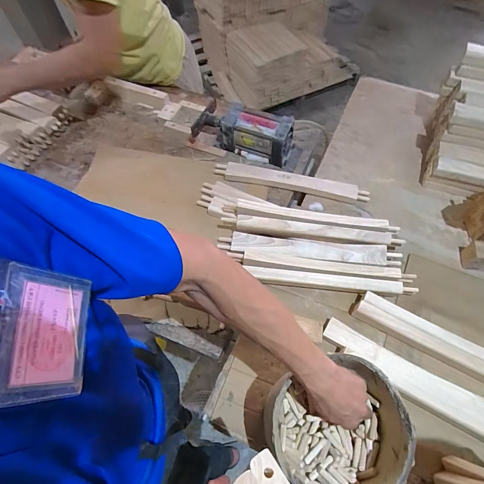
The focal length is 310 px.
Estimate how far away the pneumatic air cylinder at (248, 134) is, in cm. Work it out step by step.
Edge pixels: (195, 120), (293, 147)
Physical span ≈ 29.3 cm
Span in pixels = √((293 − 195)² + (147 − 120)²) = 102 px
Depth = focal length × physical span / span in pixels = 310 × 29.3 / 102 = 89.0 cm
